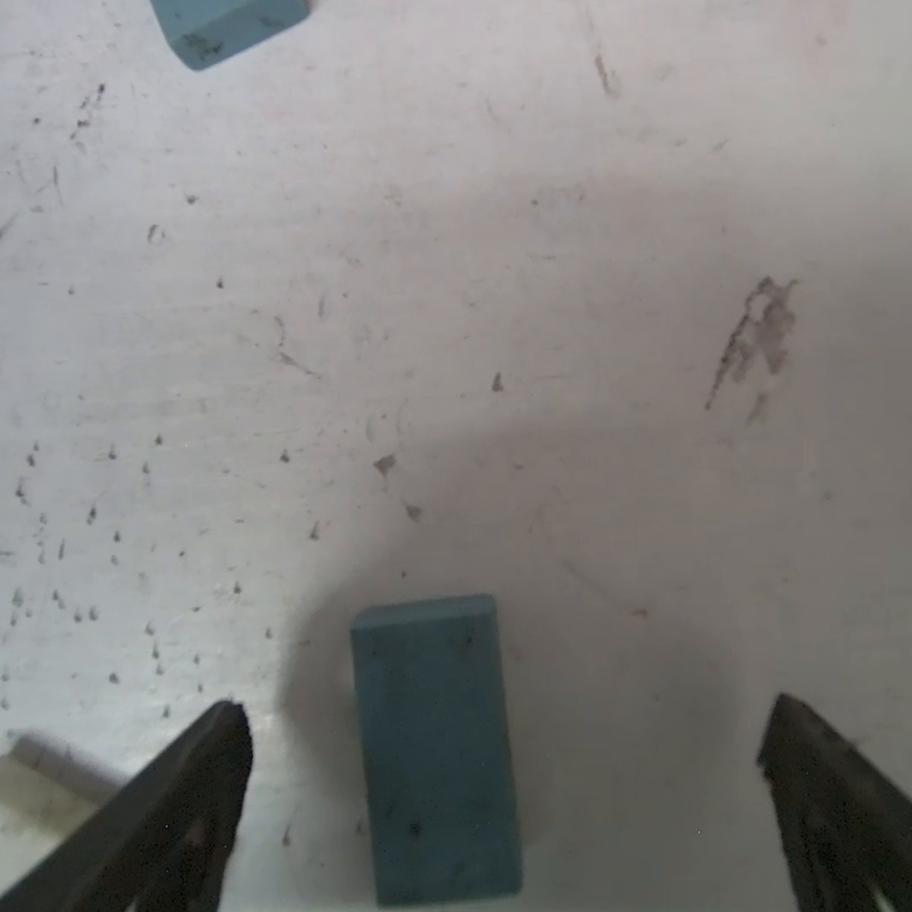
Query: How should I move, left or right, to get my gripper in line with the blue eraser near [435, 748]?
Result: left
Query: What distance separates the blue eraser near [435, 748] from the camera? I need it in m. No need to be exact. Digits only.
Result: 0.10
